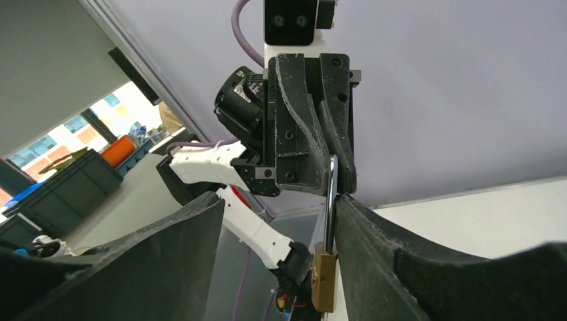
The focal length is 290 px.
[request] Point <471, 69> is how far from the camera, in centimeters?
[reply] ~52.9 cm
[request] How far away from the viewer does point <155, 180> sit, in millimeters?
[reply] ~2551 mm
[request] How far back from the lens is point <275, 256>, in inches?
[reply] ~22.8 in
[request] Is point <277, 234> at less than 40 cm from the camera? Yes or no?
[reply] no
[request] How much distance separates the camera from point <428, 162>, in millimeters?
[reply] ~680 mm
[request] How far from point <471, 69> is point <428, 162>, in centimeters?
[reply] ~23.1 cm
